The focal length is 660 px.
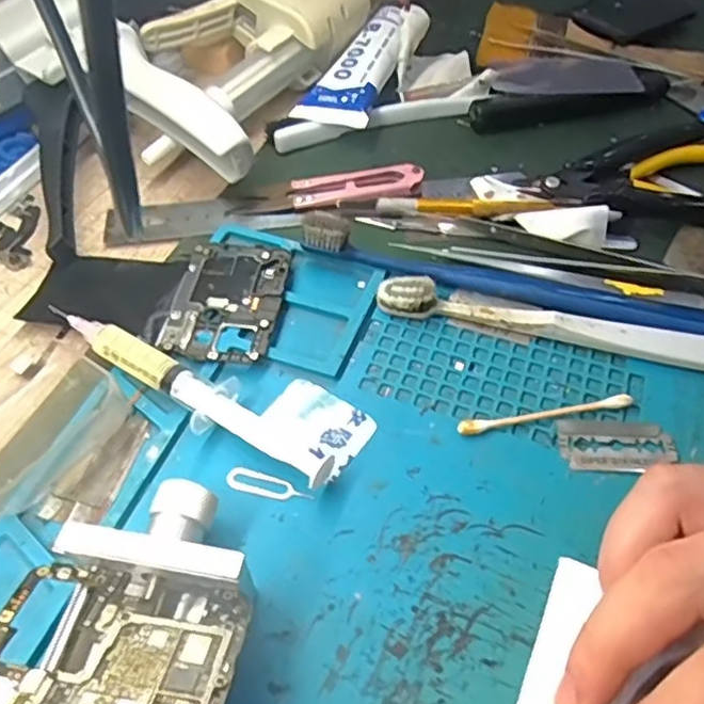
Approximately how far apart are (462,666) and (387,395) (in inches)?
4.11

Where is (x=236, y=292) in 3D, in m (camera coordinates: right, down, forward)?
(-0.052, -0.027, 0.298)

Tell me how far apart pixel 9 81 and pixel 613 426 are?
34.0cm

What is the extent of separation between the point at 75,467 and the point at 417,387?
0.444 feet

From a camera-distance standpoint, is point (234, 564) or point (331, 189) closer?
point (234, 564)

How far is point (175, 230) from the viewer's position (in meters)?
0.334

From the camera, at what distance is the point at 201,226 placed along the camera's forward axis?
0.336 metres

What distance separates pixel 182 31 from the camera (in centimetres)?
38.7

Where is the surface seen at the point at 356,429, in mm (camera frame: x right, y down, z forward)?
(2, 30, 259)

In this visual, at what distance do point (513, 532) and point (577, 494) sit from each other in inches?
1.16

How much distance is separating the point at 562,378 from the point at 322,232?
0.123 meters

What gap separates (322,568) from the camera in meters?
0.226

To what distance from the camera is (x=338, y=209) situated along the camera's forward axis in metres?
0.341

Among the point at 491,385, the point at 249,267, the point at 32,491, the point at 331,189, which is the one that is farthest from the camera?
the point at 331,189

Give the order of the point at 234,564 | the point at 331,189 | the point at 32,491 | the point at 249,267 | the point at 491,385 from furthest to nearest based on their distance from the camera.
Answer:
the point at 331,189 → the point at 249,267 → the point at 491,385 → the point at 32,491 → the point at 234,564

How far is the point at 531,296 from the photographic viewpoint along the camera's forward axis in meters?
0.291

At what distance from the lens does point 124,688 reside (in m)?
0.173

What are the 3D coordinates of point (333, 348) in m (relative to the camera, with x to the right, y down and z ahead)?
(-0.008, -0.002, 0.281)

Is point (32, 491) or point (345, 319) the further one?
point (345, 319)

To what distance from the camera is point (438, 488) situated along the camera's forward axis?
0.243 m

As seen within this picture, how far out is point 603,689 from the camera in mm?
180
